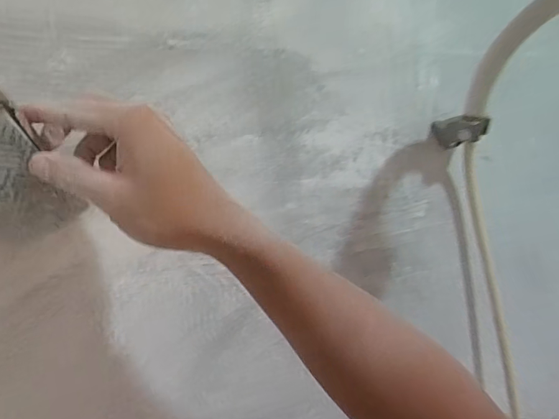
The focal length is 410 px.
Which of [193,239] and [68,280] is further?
[68,280]

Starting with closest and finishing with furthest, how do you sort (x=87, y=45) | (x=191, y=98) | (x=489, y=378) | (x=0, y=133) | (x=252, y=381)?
(x=0, y=133)
(x=87, y=45)
(x=191, y=98)
(x=252, y=381)
(x=489, y=378)

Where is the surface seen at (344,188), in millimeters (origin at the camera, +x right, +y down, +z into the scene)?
(73, -24, 467)

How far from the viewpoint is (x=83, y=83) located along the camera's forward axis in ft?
1.146

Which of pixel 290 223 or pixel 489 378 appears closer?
pixel 290 223

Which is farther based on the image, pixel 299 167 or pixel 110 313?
pixel 299 167

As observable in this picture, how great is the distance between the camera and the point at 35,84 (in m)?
0.334

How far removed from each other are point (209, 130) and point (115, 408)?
278 millimetres

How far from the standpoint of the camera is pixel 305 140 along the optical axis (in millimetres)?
443

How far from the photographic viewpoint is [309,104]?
44.3 cm

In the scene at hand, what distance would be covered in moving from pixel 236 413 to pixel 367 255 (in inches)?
8.92

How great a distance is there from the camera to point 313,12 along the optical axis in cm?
44.0

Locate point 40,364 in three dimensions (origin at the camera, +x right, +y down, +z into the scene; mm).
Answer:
(-212, 138, 350)

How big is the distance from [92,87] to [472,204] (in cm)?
45.4

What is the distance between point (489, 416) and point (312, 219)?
23.6 cm

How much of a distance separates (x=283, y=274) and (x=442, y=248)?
0.339m

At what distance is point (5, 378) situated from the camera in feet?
1.115

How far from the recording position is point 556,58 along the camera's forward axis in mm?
420

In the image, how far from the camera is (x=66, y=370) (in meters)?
0.357

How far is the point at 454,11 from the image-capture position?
492 mm

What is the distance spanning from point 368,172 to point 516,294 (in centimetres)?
54.5

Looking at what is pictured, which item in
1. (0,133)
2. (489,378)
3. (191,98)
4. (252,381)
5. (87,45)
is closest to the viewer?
(0,133)

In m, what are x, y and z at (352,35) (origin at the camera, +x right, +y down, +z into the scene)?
(0.081, -0.195, 0.462)
